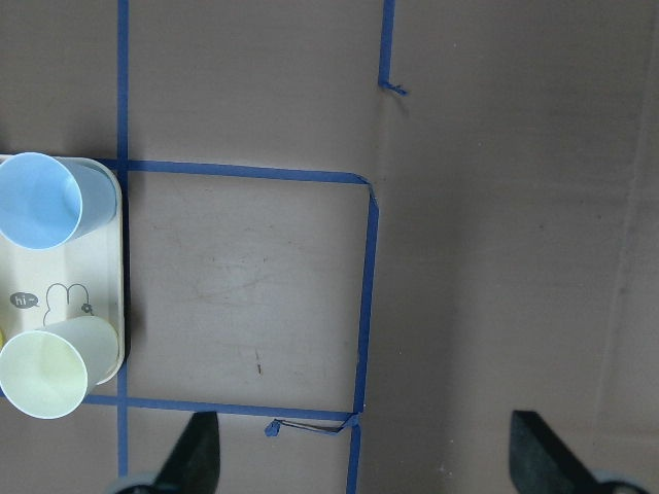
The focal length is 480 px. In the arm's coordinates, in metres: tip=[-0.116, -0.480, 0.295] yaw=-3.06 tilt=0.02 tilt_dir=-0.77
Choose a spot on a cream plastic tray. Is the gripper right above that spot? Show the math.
Cream plastic tray: pixel (72, 280)
Where the gripper would land: (351, 277)
Offset right in the image ≈ -0.276 m
Offset up in the image ≈ 0.001 m
Image right, in the arm's axes = (cos(yaw), sin(yaw)) = (cos(-3.06), sin(-3.06)) = (-0.997, -0.082)
Image up, in the arm's axes = (-sin(yaw), cos(yaw)) = (0.082, -0.997)
Move = offset right × image right + offset up × image up = -0.276 × (-0.997, -0.082) + 0.001 × (0.082, -0.997) = (0.275, 0.022) m
Target = tip + move = (-0.116, -0.480) + (0.275, 0.022) = (0.159, -0.458) m
Length of the move = √(0.275² + 0.022²) = 0.276 m
Lined up (within 0.02 m)? 0.276 ≥ 0.02, so no
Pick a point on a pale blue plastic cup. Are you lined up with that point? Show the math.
Pale blue plastic cup: pixel (56, 201)
Where the gripper would land: (351, 277)
Offset right in the image ≈ -0.276 m
Offset up in the image ≈ 0.079 m
Image right, in the arm's axes = (cos(yaw), sin(yaw)) = (cos(-3.06), sin(-3.06)) = (-0.997, -0.082)
Image up, in the arm's axes = (-sin(yaw), cos(yaw)) = (0.082, -0.997)
Move = offset right × image right + offset up × image up = -0.276 × (-0.997, -0.082) + 0.079 × (0.082, -0.997) = (0.282, -0.056) m
Target = tip + move = (-0.116, -0.480) + (0.282, -0.056) = (0.166, -0.536) m
Length of the move = √(0.282² + (-0.056)²) = 0.288 m
Lined up (within 0.02 m)? 0.288 ≥ 0.02, so no
